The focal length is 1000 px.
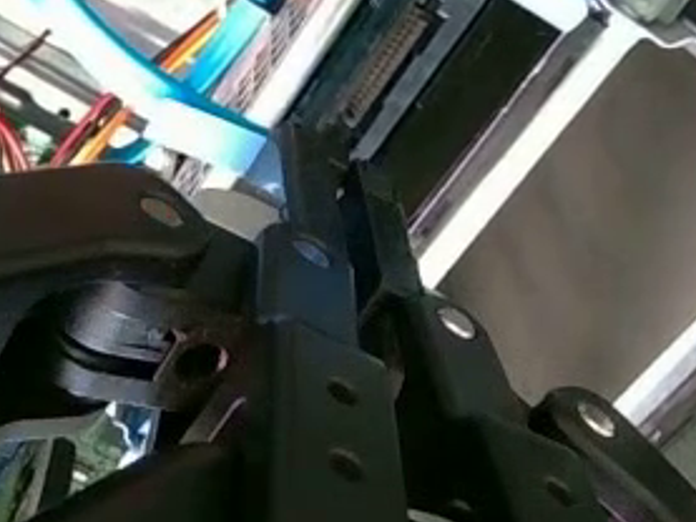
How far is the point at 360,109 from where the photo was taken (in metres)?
0.165

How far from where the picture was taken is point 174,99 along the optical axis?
0.158m

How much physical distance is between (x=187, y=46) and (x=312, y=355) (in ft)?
0.534

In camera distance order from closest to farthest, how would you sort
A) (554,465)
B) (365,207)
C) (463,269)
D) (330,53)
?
(554,465) → (365,207) → (330,53) → (463,269)

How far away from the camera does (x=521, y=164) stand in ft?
0.554

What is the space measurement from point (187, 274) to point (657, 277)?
0.430 ft

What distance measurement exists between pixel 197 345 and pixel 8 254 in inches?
1.04

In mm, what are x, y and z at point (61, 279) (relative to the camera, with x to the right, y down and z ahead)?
(-28, 2, 96)

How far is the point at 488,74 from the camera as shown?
163 millimetres

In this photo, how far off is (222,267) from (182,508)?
0.040 m

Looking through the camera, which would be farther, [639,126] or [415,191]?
[639,126]

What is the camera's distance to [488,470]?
9.5 cm

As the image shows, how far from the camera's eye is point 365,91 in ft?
0.538

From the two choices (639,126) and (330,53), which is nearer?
(330,53)

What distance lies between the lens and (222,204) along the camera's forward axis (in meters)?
0.163

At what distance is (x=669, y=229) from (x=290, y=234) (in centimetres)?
12.2

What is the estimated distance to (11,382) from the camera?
106 mm

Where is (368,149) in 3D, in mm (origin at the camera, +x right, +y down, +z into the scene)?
(3, -19, 168)

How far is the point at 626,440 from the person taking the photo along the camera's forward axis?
4.73 inches

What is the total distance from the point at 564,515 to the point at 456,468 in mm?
13

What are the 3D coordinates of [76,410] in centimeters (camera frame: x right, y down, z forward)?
(-3.1, 1.7, 11.1)

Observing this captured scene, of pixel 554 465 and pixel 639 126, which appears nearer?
pixel 554 465

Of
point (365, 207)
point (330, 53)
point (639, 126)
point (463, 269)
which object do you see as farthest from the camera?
point (463, 269)
